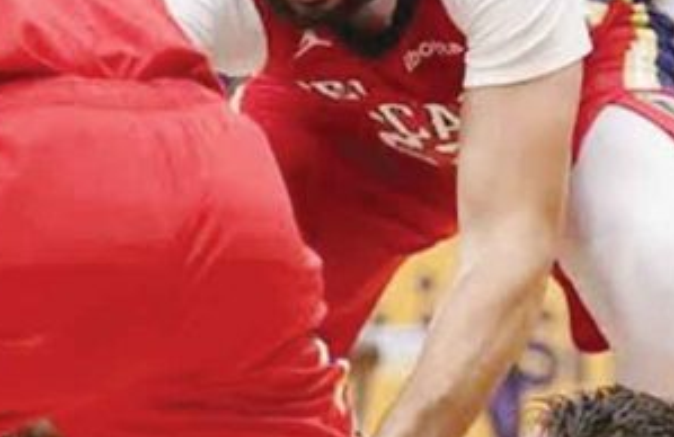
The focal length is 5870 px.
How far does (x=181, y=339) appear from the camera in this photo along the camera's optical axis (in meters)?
6.10

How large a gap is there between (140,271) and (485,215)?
179cm

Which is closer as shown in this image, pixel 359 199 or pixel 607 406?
pixel 607 406

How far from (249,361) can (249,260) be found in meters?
0.15

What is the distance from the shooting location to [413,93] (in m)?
8.32

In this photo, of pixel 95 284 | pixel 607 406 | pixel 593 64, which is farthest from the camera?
pixel 593 64

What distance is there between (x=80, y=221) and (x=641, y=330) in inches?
93.8

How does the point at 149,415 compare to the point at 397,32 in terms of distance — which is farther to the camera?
the point at 397,32

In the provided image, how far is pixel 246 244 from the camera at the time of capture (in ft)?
20.1

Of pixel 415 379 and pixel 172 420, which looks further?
pixel 415 379

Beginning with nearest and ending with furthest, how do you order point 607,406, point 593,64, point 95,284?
point 95,284
point 607,406
point 593,64

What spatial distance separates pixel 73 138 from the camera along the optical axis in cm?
603

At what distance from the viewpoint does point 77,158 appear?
6.01 meters

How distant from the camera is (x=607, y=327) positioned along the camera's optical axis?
8.47 metres

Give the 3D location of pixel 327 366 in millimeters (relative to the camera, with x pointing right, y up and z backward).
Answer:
(-10, -164, -6505)

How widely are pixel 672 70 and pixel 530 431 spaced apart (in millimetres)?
1765

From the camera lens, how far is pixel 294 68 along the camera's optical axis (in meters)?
8.50

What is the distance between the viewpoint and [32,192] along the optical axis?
5.97 m

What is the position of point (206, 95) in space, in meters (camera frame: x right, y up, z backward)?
(-0.14, 0.13, -6.37)

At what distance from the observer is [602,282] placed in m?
8.32

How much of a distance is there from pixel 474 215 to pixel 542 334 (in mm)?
8480

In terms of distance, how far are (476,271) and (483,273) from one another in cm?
1

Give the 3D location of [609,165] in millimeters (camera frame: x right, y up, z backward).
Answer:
(388, 75, -8373)
